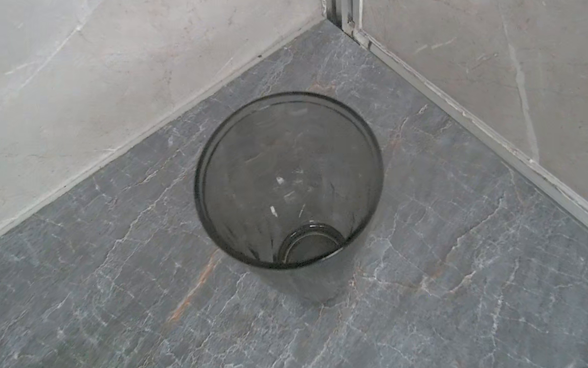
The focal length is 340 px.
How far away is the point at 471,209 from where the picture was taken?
274mm

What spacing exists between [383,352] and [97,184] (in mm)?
294

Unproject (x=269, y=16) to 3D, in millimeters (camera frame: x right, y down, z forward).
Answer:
(-27, -172, 390)

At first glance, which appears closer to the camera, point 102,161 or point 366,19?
point 102,161

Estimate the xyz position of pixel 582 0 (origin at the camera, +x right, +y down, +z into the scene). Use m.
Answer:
(0.200, -0.119, 0.232)

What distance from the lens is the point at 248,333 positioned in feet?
0.845

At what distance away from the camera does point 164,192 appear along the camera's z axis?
0.327 meters

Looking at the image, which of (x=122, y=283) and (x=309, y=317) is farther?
(x=122, y=283)

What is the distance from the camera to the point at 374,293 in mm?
256

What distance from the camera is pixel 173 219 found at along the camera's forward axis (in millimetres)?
312

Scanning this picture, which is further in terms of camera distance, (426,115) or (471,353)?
(426,115)

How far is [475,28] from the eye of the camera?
1.026ft

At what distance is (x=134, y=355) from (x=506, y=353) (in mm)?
269

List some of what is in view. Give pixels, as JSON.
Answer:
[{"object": "grey glass", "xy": [268, 188]}]

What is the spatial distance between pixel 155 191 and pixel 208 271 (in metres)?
0.095

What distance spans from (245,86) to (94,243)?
200mm

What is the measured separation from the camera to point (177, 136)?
35.4 centimetres

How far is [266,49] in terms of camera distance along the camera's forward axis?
0.407 m
